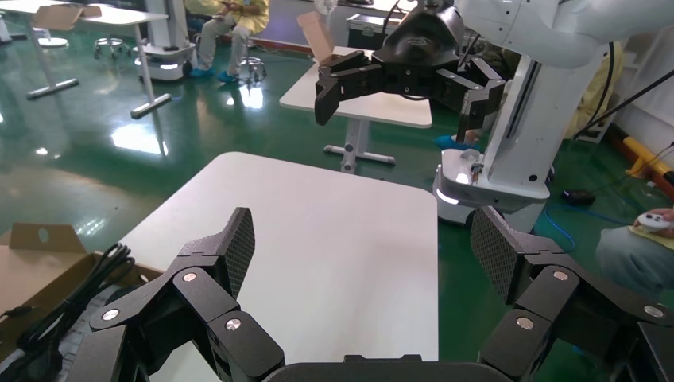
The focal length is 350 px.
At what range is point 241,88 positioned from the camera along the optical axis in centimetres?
368.5

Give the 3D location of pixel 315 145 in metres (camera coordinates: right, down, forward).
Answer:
(-0.180, -0.395, 2.741)

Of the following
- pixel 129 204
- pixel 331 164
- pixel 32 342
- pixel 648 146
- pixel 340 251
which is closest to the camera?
pixel 32 342

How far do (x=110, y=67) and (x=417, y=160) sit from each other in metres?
3.65

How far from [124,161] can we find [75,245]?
6.777ft

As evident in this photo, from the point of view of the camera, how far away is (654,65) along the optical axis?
3.08m

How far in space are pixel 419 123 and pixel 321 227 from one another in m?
0.73

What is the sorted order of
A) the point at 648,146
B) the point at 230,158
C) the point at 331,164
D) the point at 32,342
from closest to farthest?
the point at 32,342 < the point at 230,158 < the point at 331,164 < the point at 648,146

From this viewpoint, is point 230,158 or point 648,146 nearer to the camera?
point 230,158

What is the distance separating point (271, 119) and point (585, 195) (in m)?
2.54

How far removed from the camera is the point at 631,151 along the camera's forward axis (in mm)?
3188

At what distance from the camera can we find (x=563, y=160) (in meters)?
3.09

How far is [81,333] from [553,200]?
9.272 feet

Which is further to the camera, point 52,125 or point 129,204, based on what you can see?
point 52,125

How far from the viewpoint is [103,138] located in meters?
2.54

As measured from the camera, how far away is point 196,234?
0.68 m

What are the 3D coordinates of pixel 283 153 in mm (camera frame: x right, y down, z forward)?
(-407, -314, 2586)

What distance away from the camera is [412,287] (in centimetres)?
61.1

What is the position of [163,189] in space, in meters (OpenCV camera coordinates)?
(-1.059, -0.033, 2.089)

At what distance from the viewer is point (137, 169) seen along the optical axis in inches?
88.61

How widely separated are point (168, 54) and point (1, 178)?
184.9 centimetres

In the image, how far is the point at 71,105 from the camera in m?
3.00
